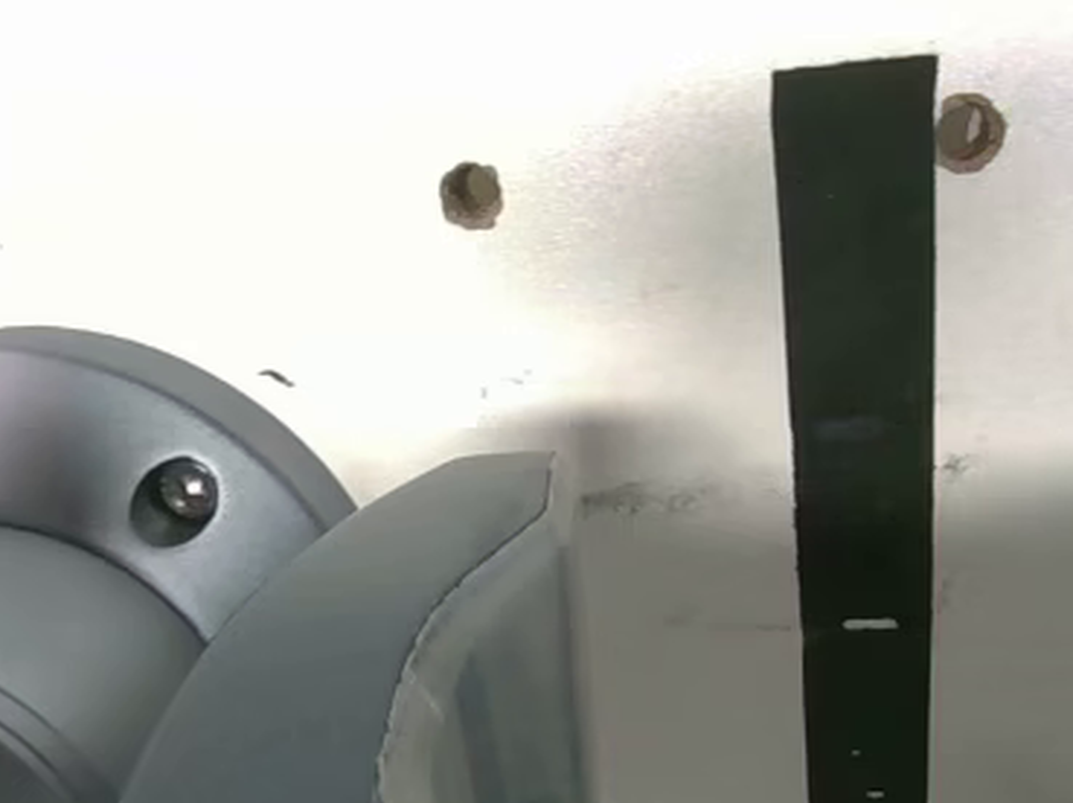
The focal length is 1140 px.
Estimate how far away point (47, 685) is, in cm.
13.9
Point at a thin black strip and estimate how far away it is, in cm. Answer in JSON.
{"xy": [850, 123], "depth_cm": 14.2}
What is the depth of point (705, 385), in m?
0.161
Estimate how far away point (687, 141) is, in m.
0.146
